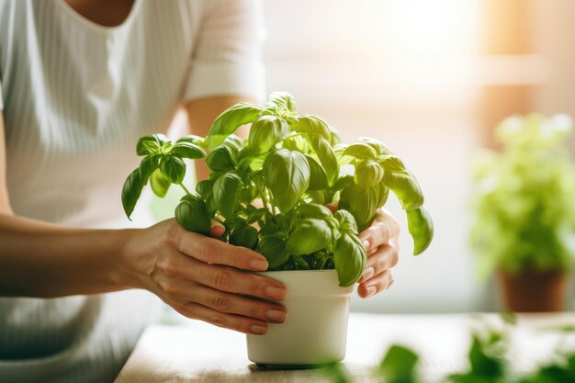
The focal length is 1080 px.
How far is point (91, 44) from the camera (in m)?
1.36
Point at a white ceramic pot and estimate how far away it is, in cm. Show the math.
Position in the image: (306, 321)
Edge pixels: (276, 365), (336, 273)
Span in pixels = √((336 − 276)² + (365 − 273)²) = 110 px
Real span ≈ 10.3 cm
Depth = focal length × real span / span in pixels = 1080 × 10.3 / 110 = 101.1 cm
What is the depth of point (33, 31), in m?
1.33
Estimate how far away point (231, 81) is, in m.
1.39
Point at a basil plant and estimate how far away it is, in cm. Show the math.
Position in the image: (282, 185)
Edge pixels: (136, 150), (428, 216)
Span in pixels = √((428 − 136)² + (216 − 150)²) = 299 px
Real span ≈ 27.6 cm
Depth = focal length × real span / span in pixels = 1080 × 27.6 / 299 = 99.7 cm
